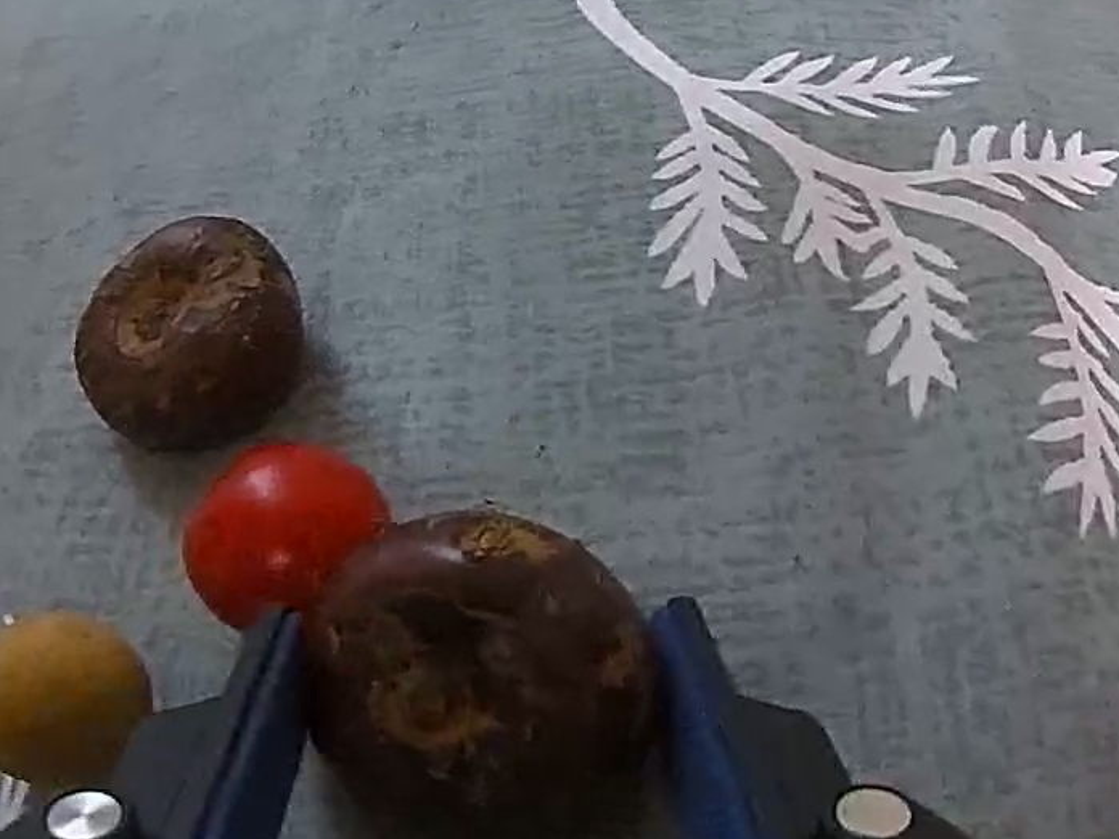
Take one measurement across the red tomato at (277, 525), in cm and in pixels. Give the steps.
True span ≈ 2.8 cm
Endpoints: (204, 602), (343, 457)
Span in pixels = sqrt((343 - 204)^2 + (602 - 457)^2) = 201 px
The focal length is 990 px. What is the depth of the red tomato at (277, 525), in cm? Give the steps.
Distance = focal length * true span / span in pixels = 990 * 2.8 / 201 = 13.8 cm
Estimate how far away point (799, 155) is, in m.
0.18
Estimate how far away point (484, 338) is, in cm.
16.9
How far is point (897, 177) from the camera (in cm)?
17.1
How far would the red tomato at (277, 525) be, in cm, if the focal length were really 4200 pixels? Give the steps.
Distance = focal length * true span / span in pixels = 4200 * 2.8 / 201 = 58.5 cm
